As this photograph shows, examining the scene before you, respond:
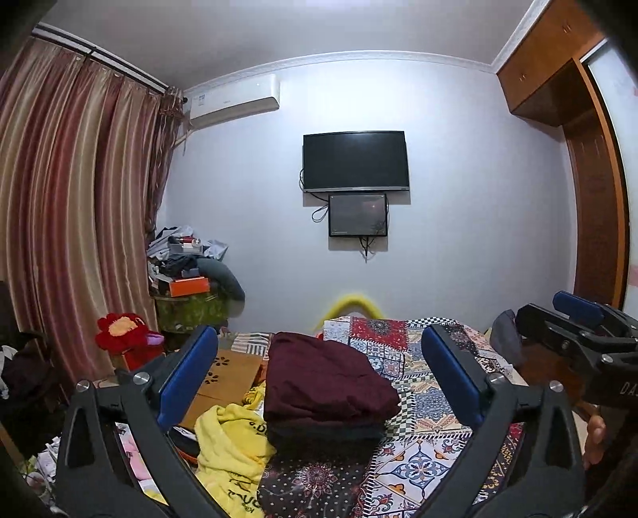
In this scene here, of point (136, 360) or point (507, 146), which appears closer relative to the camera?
point (136, 360)

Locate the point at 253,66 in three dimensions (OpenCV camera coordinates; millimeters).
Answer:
(-591, -1711, 1655)

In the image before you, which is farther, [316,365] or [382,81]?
[382,81]

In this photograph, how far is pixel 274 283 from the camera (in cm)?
182.5

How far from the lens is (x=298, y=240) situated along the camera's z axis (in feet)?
5.793

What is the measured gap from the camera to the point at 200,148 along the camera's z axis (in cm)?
185.0

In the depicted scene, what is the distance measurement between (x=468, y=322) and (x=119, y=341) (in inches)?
86.03

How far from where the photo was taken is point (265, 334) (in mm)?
1206

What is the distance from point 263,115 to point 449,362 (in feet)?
6.875

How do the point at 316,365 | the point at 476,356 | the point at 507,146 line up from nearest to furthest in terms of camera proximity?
the point at 316,365
the point at 476,356
the point at 507,146

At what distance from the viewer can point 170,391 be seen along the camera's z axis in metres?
0.066

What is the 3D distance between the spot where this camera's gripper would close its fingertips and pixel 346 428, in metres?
0.390

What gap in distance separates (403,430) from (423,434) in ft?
0.174

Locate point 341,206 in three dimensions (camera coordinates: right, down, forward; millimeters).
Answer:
(150, -335, 1610)

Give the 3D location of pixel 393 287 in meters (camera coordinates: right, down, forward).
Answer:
(0.524, 0.216, 1.679)

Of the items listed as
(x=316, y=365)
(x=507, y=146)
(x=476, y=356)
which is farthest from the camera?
(x=507, y=146)

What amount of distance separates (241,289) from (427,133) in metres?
1.853

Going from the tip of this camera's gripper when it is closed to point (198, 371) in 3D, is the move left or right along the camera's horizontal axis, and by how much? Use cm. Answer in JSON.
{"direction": "left", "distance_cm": 5.2}

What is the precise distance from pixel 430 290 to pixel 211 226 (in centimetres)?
177.8

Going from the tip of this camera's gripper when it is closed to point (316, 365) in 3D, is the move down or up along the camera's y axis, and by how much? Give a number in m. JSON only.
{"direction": "down", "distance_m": 0.202}

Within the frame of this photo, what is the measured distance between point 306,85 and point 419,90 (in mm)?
909

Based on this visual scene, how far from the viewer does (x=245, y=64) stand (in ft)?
5.273

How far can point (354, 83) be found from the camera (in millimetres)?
1571

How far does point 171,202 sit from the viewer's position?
6.349 feet

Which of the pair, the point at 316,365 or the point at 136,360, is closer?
the point at 316,365

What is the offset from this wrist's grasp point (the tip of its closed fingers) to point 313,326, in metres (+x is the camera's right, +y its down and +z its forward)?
(-0.044, 0.497, 1.674)

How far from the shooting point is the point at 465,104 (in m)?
1.431
